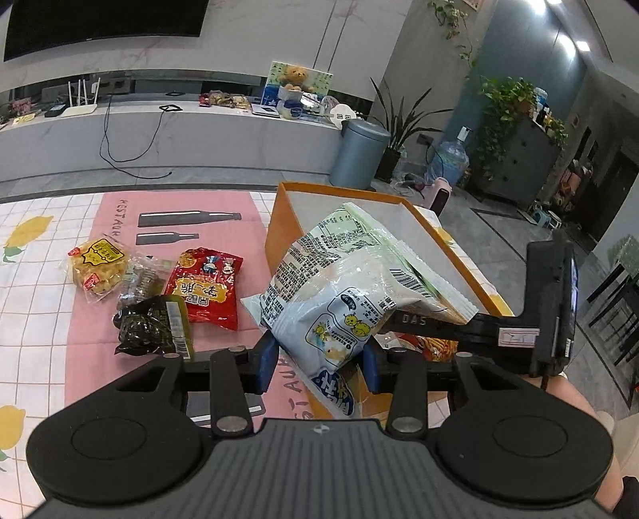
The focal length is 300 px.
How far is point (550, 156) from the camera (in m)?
2.375
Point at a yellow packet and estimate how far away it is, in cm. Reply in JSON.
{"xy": [98, 265], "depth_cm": 28.2}
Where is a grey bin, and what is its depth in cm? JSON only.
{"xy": [361, 153], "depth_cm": 148.5}
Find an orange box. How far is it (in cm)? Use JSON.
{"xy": [279, 223], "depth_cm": 36.6}
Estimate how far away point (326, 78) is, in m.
1.526
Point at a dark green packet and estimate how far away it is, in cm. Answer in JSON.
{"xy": [153, 327], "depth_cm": 26.5}
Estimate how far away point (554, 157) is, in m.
2.414
